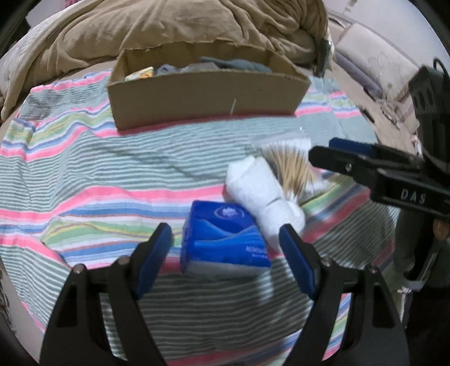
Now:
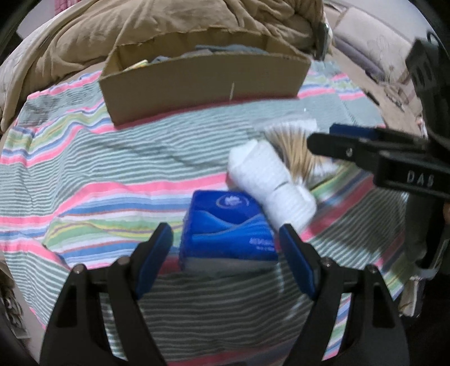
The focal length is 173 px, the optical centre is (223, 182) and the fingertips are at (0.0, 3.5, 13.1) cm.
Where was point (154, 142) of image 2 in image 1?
[157, 151]
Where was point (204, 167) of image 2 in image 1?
[202, 178]
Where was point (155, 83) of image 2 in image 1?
[162, 94]
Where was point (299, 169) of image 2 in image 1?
[291, 186]
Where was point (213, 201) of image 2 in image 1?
[212, 211]
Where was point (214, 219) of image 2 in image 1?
[213, 227]
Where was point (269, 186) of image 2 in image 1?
[262, 201]
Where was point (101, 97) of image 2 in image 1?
[105, 99]
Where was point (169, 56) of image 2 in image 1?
[175, 65]
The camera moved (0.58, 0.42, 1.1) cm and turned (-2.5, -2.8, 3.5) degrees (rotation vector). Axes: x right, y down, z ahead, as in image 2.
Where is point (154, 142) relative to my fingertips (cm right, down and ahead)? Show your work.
In image 1: (157, 151)
Lens distortion: small
Corrected for the turn = (157, 151) rotated by (2.5, 2.8, -3.5) degrees = (164, 148)
Parallax in x = 164 - 154 = 10 px
Pixels from centre = 164 - 223 = -59 px
Depth = (focal length × move right - pixels from centre × move ahead) / parallax = (173 × 0.58 - (-59) × 1.1) / 10 = (100.34 - (-64.9)) / 10 = 165.24 / 10 = 16.5 cm
Right of the camera ≈ -7.1 cm
Down from the camera ≈ -4.1 cm
From the fingertips = (right, down, depth) - fingertips = (-7.1, -4.1, 16.5) - (0.0, 3.5, 13.1) = (-7.1, -7.6, 3.4) cm
Between the fingers? no
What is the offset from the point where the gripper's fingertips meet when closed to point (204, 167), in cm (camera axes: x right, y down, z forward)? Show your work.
In image 1: (202, 178)
Lens distortion: small
Corrected for the turn = (202, 178) rotated by (2.5, 2.8, -3.5) degrees = (210, 172)
Parallax in x = 210 - 204 = 6 px, too small to triangulate
Depth by eye ≈ 15.9 cm
Right of the camera = (x - centre x) × depth / focal length = (204 - 223) × 15.9 / 173 = -1.7 cm
Down from the camera = (y - centre y) × depth / focal length = (167 - 182) × 15.9 / 173 = -1.4 cm
From the fingertips = (right, down, depth) - fingertips = (-1.7, -1.4, 15.9) - (0.0, 3.5, 13.1) = (-1.7, -4.9, 2.8) cm
Between the fingers? no
